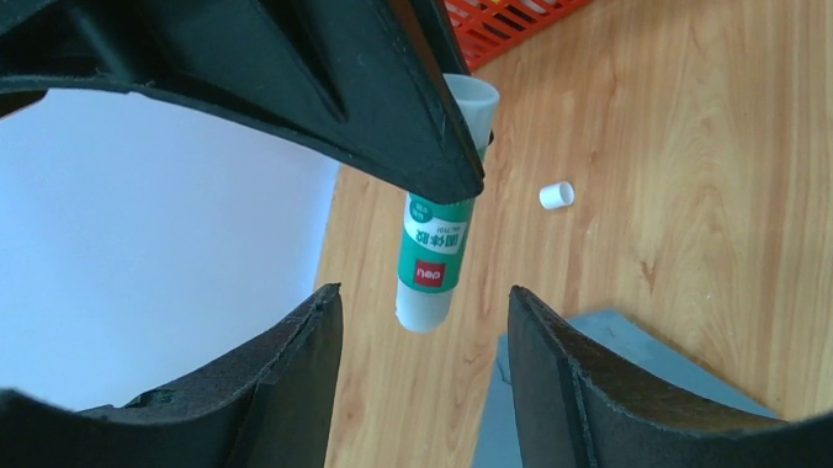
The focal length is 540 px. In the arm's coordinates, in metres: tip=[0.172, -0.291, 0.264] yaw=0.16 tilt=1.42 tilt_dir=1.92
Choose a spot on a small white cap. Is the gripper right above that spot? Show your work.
Small white cap: pixel (556, 195)
Spot straight below the gripper: (783, 389)
Gap right in the picture ≈ -0.119 m
Gap up in the picture ≈ 0.166 m
Picture right, in the arm's axes = (cos(yaw), sin(yaw)) = (cos(0.16), sin(0.16)) = (0.987, 0.159)
Picture up, in the arm's axes = (-sin(yaw), cos(yaw)) = (-0.159, 0.987)
Move = gap right × picture right + gap up × picture up = -0.119 × (0.987, 0.159) + 0.166 × (-0.159, 0.987) = (-0.144, 0.145) m
Goal = tip + move = (0.172, -0.291) + (-0.144, 0.145) = (0.028, -0.146) m
Length of the move = √((-0.144)² + 0.145²) = 0.204 m
Lined up (within 0.02 m)? 0.204 ≥ 0.02, so no
